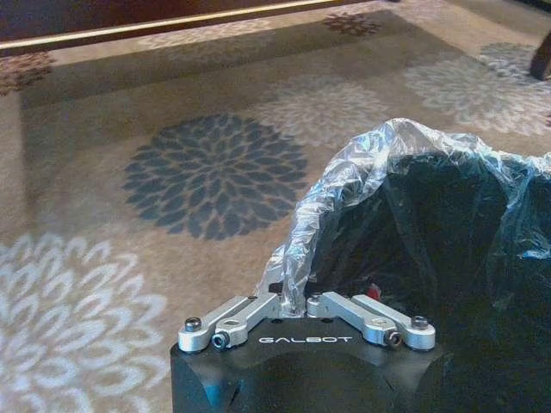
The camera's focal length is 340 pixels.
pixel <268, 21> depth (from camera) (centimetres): 125
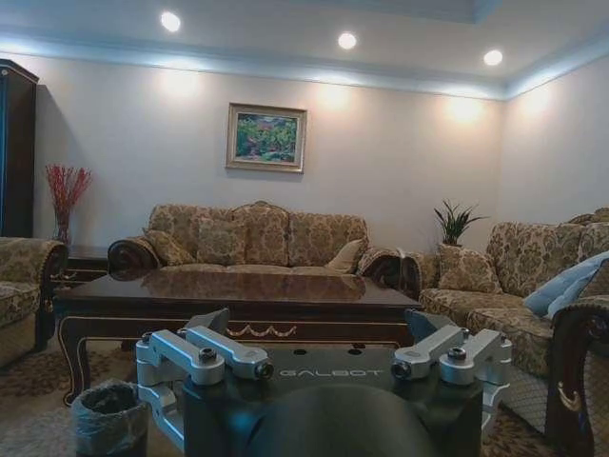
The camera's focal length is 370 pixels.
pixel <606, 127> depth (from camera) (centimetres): 289
